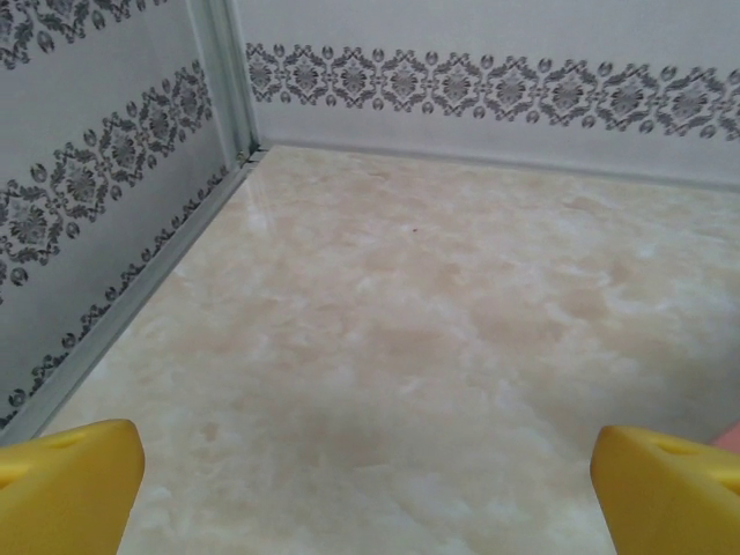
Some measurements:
1. What's the z-distance of the spot at pixel (660, 350) from the camera, in cm?
33 centimetres
2. What's the z-distance of the spot at pixel (134, 61) from the camera, in cm?
43 centimetres
3. What's the z-distance of the spot at pixel (295, 83) from the camera, in cm?
56 centimetres
